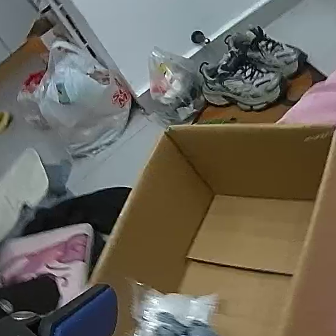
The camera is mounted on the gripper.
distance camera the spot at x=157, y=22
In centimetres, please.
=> 132.3 centimetres
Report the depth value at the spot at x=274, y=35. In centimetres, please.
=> 141.0 centimetres
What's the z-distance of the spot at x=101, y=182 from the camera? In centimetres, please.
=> 134.3 centimetres
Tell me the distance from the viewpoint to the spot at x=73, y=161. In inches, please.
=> 58.1 inches
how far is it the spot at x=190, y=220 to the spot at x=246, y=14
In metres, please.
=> 1.174 metres
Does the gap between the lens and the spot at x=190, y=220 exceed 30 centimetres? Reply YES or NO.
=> YES
